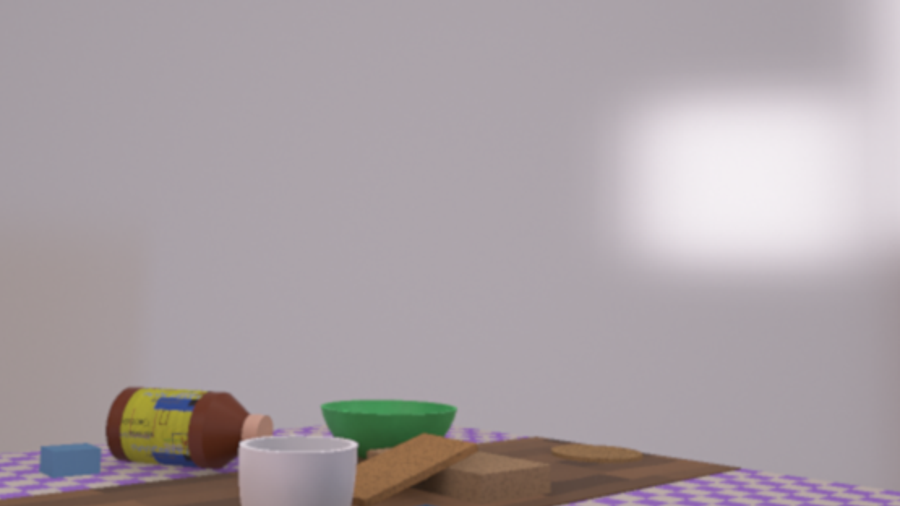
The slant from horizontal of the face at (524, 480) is 90°.
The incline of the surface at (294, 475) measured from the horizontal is 88°.
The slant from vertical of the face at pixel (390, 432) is 27°.
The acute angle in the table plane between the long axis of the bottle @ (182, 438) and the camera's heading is 73°.
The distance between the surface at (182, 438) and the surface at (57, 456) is 3.7 inches.
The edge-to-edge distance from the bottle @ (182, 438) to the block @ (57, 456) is 0.5 inches.
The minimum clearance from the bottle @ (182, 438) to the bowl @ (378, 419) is 2.6 inches.
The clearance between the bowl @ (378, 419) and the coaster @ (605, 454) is 4.1 inches.
